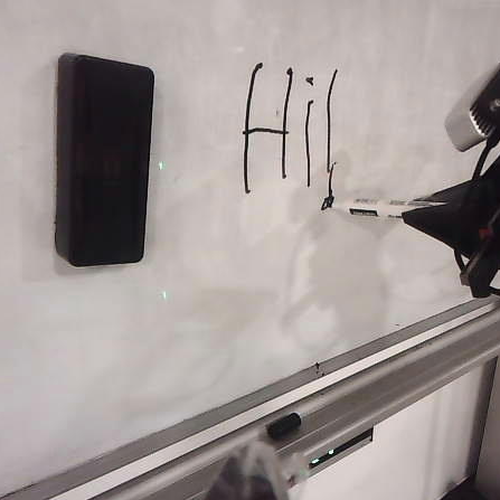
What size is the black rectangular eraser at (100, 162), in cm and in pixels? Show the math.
Real size ≈ 12.4 cm
Edges: (95, 264), (106, 60)
Apparent size = √((106 − 95)² + (264 − 60)²) = 204 px
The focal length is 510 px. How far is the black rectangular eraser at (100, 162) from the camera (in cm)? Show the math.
Distance = focal length × real size ÷ apparent size = 510 × 12.4 ÷ 204 = 31.0 cm
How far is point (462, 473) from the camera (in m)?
1.57
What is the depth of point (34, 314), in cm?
33.7
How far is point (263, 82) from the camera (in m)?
0.39
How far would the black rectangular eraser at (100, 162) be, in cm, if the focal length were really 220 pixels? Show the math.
Distance = focal length × real size ÷ apparent size = 220 × 12.4 ÷ 204 = 13.4 cm
